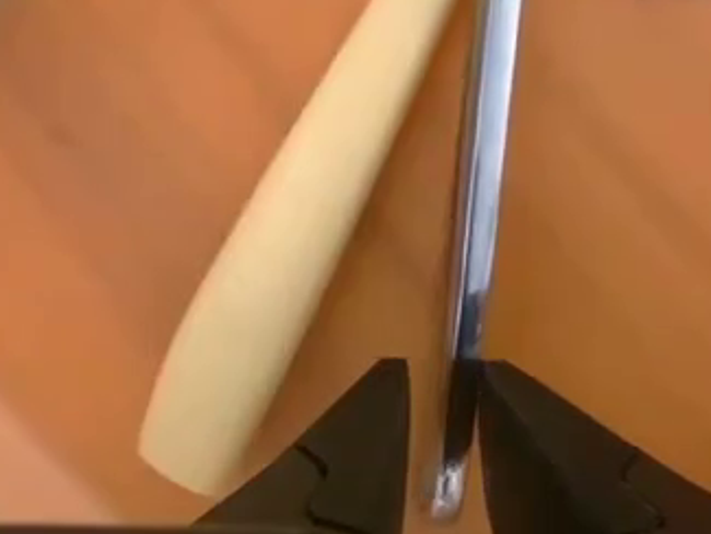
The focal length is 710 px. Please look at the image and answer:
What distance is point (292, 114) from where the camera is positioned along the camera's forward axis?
114 mm

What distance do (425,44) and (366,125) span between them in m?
0.01

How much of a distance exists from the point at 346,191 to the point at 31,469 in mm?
84

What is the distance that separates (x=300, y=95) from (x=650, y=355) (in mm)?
68

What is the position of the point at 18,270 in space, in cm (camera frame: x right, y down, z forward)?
(-5.9, 0.1, 12.7)

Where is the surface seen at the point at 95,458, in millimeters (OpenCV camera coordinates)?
(-46, 34, 129)

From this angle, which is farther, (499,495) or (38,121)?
(38,121)

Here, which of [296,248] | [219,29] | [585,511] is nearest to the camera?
[585,511]

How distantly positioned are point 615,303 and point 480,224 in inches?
1.09

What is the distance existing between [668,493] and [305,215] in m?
0.05

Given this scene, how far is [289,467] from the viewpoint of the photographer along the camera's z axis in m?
0.07

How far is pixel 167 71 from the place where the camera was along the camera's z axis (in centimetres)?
11.7

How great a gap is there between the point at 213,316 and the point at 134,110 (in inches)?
1.86

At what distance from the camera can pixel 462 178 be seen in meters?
0.10

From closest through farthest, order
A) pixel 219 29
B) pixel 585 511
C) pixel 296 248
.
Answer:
1. pixel 585 511
2. pixel 296 248
3. pixel 219 29

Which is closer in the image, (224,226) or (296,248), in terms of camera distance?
(296,248)

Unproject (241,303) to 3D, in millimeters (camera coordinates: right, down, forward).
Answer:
(-14, 4, 89)

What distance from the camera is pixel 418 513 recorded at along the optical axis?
117 millimetres

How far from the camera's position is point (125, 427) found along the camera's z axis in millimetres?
127

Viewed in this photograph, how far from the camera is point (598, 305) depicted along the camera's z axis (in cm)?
10.8

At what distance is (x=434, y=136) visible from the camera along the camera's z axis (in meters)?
0.11

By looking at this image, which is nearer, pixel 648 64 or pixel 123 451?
pixel 648 64

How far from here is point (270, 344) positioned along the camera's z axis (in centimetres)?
9.0
